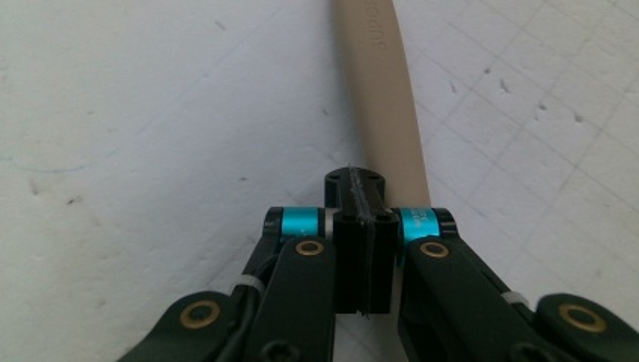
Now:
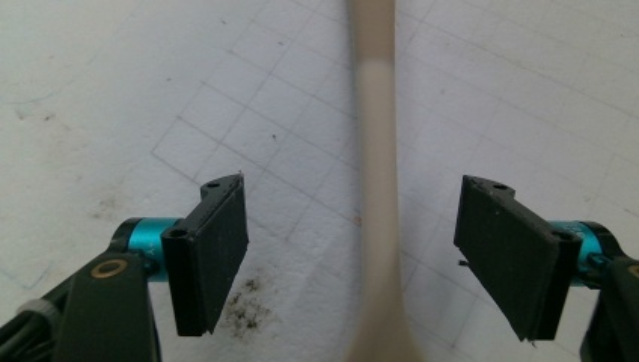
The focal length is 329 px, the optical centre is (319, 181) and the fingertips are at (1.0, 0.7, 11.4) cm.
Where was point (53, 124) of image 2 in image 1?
[77, 211]
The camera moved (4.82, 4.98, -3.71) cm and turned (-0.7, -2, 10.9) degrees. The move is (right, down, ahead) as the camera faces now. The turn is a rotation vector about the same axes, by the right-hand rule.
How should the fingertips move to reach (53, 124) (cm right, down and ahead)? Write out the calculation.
In image 1: (77, 211)
Lens distortion: small
Corrected for the turn = (77, 211) rotated by (0.7, 2, -10.9) degrees = (104, 249)
Parallax in y = 249 − 124 = 125 px
Pixels from centre = 249 − 181 = 68 px
Depth = (focal length × move down − pixels from centre × move ahead) / parallax = (329 × 4.98 − 68 × (-3.71)) / 125 = (1638.42 − (-252.28)) / 125 = 1890.7 / 125 = 15.1 cm
Right of the camera ≈ -12.4 cm
Down from the camera ≈ -2.6 cm
From the fingertips = (right, down, depth) − fingertips = (-12.4, -2.6, 15.1) − (1.0, 0.7, 11.4) = (-13.4, -3.3, 3.7) cm
Is that point where the fingertips would close? no
